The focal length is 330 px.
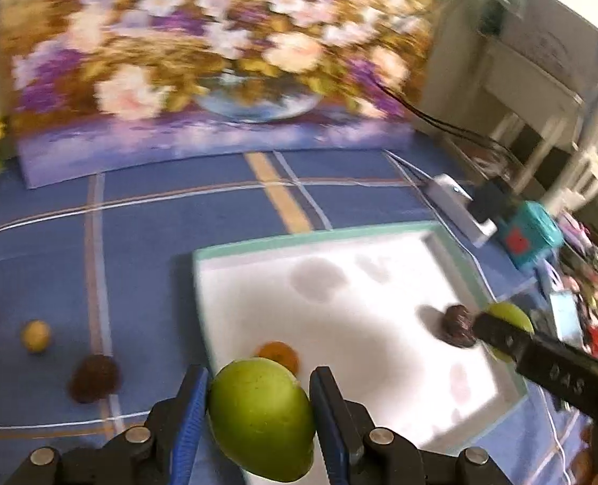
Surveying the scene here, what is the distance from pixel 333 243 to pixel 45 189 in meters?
0.348

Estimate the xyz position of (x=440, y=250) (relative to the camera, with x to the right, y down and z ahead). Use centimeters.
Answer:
(17.6, 0.5, 37.8)

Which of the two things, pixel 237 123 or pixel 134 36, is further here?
pixel 237 123

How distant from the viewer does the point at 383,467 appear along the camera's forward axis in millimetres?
61

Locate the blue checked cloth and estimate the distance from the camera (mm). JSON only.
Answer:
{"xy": [36, 243], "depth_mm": 257}

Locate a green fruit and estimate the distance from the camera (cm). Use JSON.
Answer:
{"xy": [261, 420], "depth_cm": 8.5}

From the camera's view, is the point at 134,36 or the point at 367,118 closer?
the point at 134,36

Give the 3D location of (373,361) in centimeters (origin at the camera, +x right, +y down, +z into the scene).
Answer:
(6.8, 10.3, 27.0)

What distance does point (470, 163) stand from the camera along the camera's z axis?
0.611 meters

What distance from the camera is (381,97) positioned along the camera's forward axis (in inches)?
18.11

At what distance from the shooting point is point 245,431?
0.275 feet

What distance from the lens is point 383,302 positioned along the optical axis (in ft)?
1.030

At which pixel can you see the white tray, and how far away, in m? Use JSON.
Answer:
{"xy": [362, 316], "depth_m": 0.297}

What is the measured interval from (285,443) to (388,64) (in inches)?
19.59

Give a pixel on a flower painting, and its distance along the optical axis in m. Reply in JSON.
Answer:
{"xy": [207, 35], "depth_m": 0.310}

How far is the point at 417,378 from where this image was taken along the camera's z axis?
27.0 cm

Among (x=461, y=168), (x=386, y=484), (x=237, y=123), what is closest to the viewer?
(x=386, y=484)

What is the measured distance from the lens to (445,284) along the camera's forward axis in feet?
1.167

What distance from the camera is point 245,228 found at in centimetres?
33.0

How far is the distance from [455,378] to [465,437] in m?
0.061

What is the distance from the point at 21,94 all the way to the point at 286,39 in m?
0.319
